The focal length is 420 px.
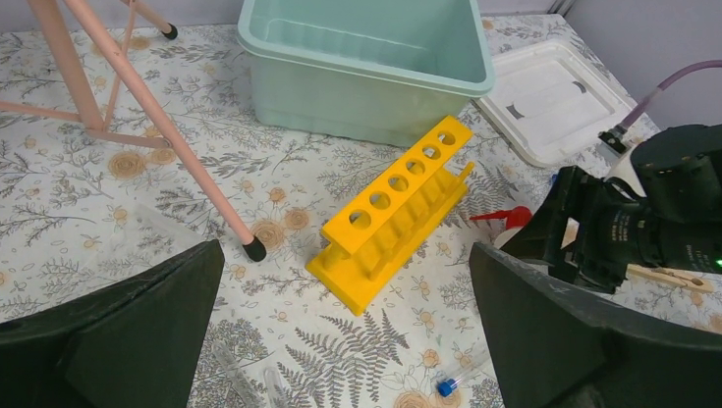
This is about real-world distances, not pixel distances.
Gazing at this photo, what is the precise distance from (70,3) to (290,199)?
11.06 inches

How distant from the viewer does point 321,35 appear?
2.052 feet

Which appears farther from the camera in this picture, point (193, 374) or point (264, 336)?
point (264, 336)

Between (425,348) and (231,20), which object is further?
(231,20)

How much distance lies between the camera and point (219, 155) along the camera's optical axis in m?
0.511

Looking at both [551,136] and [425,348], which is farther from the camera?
[551,136]

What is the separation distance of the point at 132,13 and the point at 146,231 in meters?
0.238

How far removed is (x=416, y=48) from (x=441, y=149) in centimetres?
23.8

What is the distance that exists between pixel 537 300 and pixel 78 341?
0.304ft

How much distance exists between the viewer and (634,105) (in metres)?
0.777

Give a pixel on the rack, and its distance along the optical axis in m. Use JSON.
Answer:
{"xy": [394, 209], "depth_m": 0.420}

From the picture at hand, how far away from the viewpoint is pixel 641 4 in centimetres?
76.9

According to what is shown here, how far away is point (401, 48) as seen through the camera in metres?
0.642

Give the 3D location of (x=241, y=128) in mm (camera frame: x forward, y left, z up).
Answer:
(540, 155, 97)

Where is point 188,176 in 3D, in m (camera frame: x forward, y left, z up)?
(0.487, 0.202, 0.033)

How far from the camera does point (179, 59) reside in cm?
57.7

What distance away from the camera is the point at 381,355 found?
1.419ft

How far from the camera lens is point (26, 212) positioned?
42.0cm
